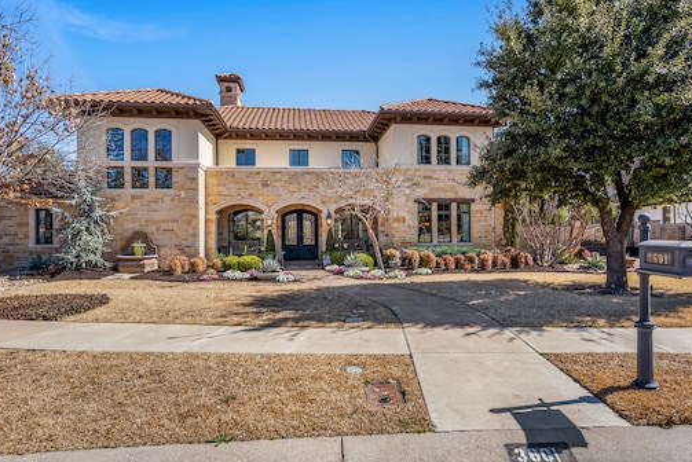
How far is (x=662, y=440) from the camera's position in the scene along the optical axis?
341cm

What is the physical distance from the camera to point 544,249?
18176 mm

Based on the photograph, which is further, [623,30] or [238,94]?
[238,94]

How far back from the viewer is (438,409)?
401cm

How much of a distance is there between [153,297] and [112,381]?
20.8 ft

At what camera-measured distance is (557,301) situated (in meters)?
9.44

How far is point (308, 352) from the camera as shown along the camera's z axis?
18.9 ft

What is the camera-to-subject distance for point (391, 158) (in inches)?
783

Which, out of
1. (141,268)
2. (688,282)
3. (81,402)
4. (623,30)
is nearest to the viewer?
(81,402)

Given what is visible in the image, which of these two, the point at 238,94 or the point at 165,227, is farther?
the point at 238,94

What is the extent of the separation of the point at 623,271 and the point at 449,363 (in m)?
8.20

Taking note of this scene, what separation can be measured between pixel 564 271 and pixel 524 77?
30.6ft

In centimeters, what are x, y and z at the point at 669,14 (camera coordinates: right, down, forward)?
(687, -459, 897)

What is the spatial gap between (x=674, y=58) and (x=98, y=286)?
15.7 metres

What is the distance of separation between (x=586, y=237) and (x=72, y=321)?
25076 millimetres

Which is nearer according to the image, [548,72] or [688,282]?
[548,72]

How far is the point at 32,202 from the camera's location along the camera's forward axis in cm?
1079

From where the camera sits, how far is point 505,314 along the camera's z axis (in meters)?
8.11

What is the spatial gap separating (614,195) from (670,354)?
9482 mm

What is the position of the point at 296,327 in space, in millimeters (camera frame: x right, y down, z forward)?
(-838, 1659, 7286)

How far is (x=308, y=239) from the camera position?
22.1 m

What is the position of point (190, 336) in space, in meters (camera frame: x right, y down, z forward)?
(-2.46, 1.67, 6.82)

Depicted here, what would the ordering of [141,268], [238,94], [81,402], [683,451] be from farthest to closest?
[238,94] → [141,268] → [81,402] → [683,451]
